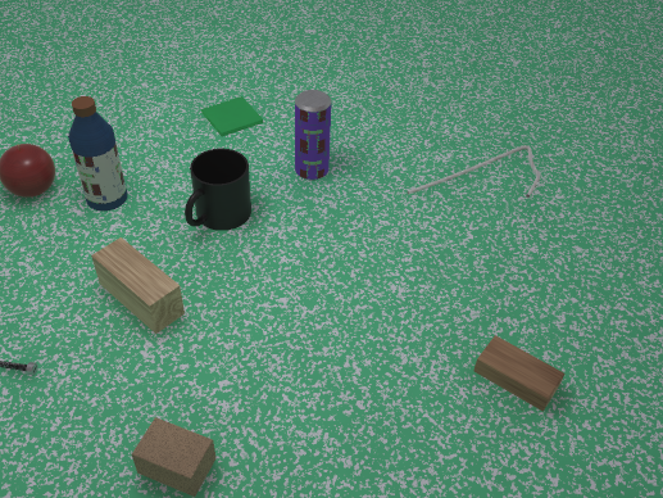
the block at (139, 285) further than 200 centimetres from cam
a. No
b. Yes
a
Estimate how far from the lens the bottle at (96, 157) is.
a. 99.7 centimetres
b. 219.2 centimetres
a
please estimate depth for the tile at (231, 116)
a. 79.7 centimetres
b. 122.7 centimetres
b
Straight-line distance, the bottle at (96, 157) to the block at (139, 285)?
a. 11.9 centimetres
b. 39.7 centimetres
c. 21.7 centimetres
c
How far is the spot at (41, 266) from where the picture was taken?
a. 55.1 centimetres
b. 98.6 centimetres
b
